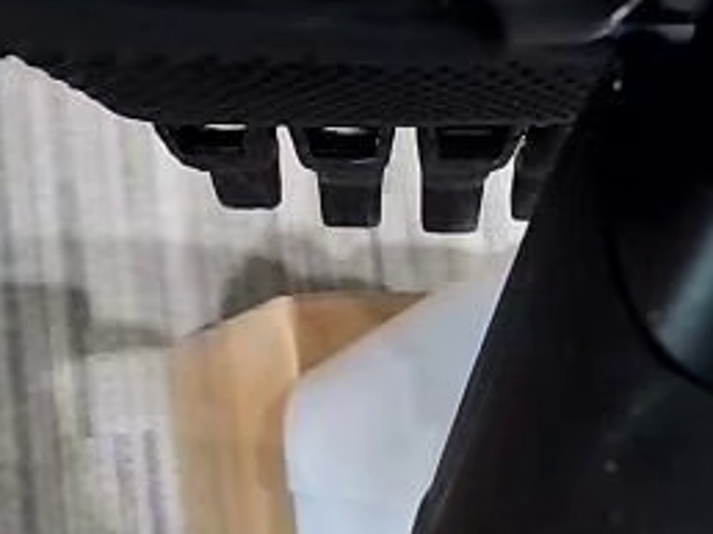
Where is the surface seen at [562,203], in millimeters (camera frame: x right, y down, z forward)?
(17, -5, 69)

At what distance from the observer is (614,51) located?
0.07 m

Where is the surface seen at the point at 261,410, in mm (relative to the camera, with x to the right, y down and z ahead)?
(-63, 100, 580)

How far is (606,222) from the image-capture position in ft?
0.21

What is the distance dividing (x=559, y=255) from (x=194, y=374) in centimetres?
57.7

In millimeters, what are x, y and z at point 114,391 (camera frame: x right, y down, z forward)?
(-164, 87, 595)

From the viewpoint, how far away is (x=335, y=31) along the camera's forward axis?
0.07 meters

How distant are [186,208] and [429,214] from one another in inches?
19.07

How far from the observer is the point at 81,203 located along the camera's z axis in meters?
0.61

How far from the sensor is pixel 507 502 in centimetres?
7.2

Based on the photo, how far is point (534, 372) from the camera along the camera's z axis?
0.07 metres

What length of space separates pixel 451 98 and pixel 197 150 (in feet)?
0.18

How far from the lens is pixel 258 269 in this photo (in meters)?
0.67

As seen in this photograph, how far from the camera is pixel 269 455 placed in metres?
0.57

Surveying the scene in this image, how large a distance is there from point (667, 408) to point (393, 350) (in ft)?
1.28

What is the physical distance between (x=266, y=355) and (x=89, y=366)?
0.402 feet

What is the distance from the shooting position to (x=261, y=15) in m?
0.07
